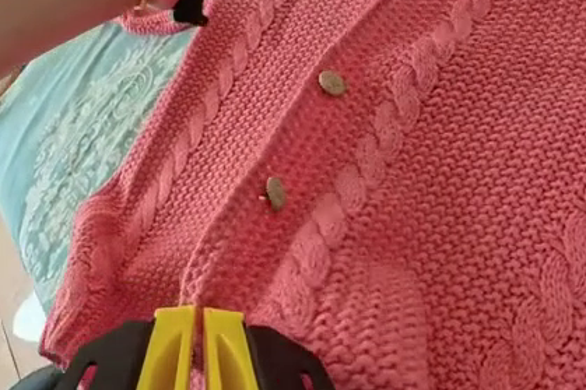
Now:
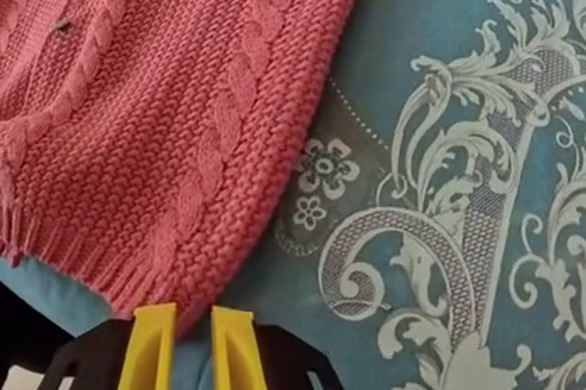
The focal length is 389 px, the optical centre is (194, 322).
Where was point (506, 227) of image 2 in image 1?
out of view
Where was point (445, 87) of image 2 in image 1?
out of view
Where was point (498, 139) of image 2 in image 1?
out of view
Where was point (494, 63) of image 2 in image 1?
out of view
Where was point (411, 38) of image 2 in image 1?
out of view
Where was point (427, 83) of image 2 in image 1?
out of view
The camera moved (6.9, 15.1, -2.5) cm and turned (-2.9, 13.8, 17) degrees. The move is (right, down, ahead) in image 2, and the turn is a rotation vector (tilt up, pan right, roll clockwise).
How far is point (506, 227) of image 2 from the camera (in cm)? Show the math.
In image 1: out of view, so can't triangulate
Depth ≈ 14.0 cm
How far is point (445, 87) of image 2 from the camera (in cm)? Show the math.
In image 1: out of view, so can't triangulate
Depth ≈ 15.3 cm
